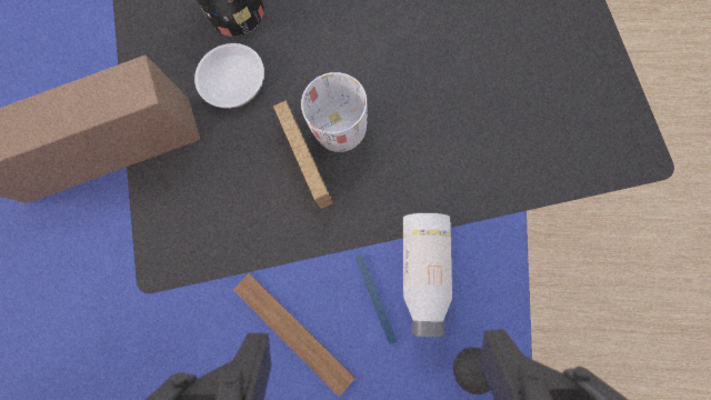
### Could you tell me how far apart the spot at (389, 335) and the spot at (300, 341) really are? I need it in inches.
3.4 inches.

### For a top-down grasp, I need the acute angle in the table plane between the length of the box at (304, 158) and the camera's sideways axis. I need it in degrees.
66°.

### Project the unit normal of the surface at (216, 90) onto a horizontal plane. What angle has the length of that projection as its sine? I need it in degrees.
1°.

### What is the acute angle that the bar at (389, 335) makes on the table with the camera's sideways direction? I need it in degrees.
68°.

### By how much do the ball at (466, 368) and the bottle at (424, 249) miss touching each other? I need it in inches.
0.8 inches.

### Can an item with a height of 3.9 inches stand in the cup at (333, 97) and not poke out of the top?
No.

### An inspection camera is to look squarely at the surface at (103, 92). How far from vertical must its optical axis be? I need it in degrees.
0°.

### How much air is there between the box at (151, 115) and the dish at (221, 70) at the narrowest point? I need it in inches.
0.6 inches.

